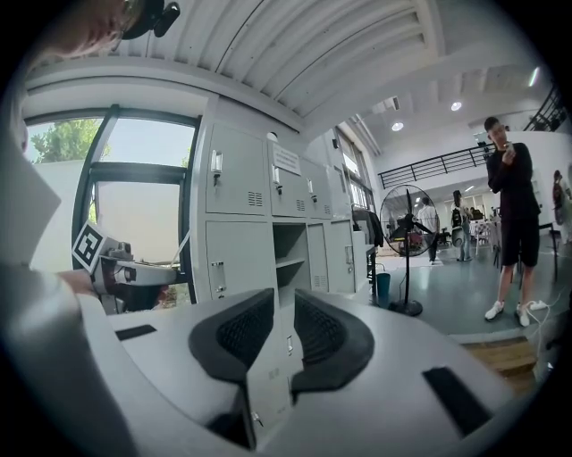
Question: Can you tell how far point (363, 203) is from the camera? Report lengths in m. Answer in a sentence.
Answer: The camera is separated from point (363, 203) by 4.05 m.

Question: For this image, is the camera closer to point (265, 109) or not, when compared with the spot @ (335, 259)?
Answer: No.

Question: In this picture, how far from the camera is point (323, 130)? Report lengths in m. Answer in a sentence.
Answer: Point (323, 130) is at a depth of 1.54 m.

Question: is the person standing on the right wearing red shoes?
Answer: no, the shoes are white

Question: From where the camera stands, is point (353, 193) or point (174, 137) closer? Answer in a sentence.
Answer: Between point (353, 193) and point (174, 137), the one that comes first in depth is point (174, 137).

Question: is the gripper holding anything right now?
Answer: no, its jaws are open with nothing between them.

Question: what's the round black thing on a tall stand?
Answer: a pedestal fan

